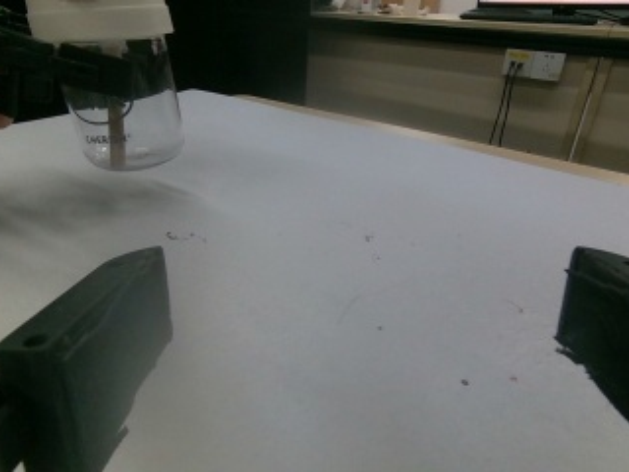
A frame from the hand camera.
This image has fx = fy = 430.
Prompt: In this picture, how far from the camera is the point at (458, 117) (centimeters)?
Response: 150.0 centimeters

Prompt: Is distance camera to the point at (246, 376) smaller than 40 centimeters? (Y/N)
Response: Y

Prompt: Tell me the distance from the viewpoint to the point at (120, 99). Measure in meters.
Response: 0.274 meters

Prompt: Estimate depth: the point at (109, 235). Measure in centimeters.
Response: 28.7 centimeters

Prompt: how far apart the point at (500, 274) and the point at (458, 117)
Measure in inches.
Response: 54.6 inches

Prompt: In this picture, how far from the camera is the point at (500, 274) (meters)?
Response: 0.249 meters

